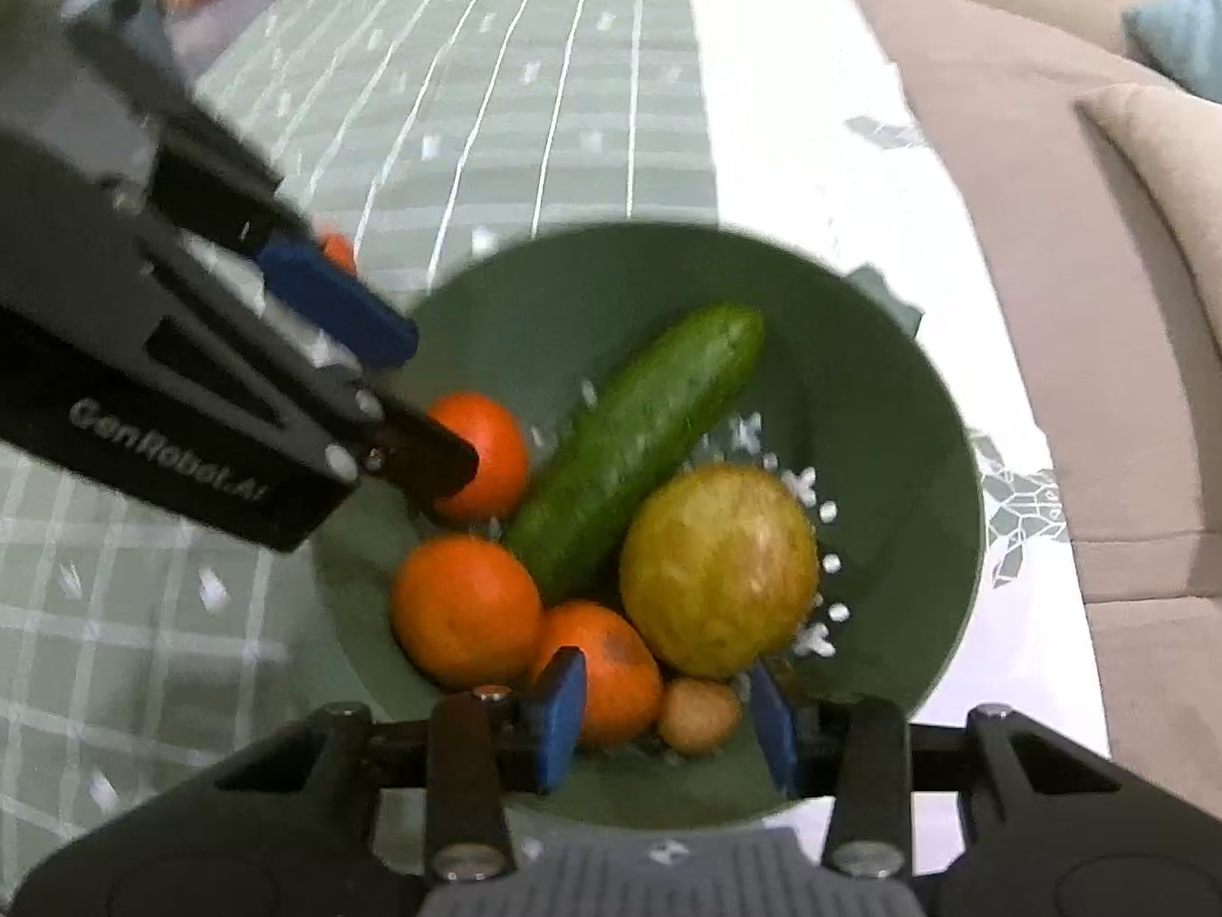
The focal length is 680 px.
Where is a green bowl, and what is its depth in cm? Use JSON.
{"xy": [849, 399], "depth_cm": 23.2}
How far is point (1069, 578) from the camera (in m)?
0.260
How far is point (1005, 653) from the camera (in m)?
0.244
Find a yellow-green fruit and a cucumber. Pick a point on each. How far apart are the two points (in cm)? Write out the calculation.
Yellow-green fruit: at (717, 558), depth ≈ 18.9 cm
Cucumber: at (652, 411), depth ≈ 21.8 cm
Gap in the image plane ≈ 4.9 cm
Depth gap = 21.8 - 18.9 = 2.9 cm
Distance = √(gap in the image plane² + depth gap²) = √(4.9² + 2.9²) = 5.7 cm
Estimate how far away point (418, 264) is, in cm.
30.7
